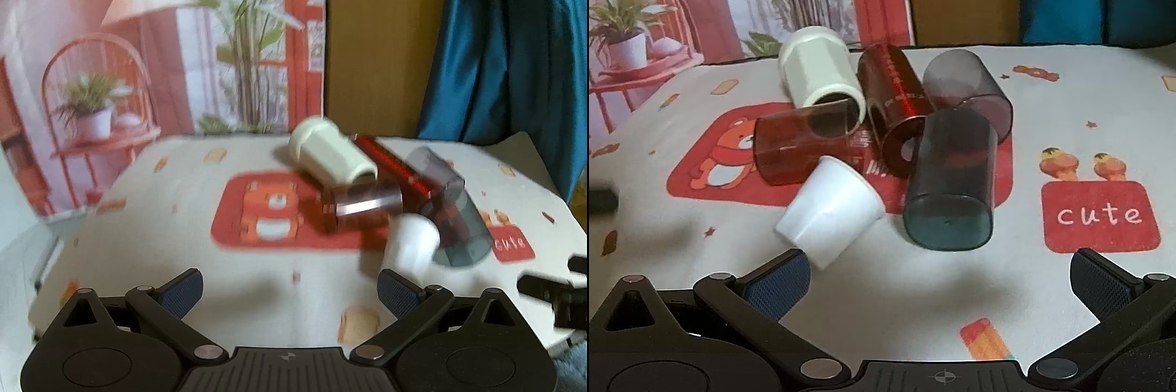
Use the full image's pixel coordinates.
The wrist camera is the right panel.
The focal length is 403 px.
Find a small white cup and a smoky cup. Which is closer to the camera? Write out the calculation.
Small white cup: pixel (829, 212), depth: about 26.5 cm
Smoky cup: pixel (968, 87), depth: about 35.5 cm
Comparison: 26.5 < 35.5
Closer to the camera: small white cup
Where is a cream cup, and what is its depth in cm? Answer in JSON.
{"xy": [820, 73], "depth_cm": 38.4}
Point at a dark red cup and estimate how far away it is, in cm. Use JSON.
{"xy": [900, 109], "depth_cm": 33.9}
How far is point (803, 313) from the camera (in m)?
0.254
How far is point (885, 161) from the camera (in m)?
0.343
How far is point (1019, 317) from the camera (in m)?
0.240
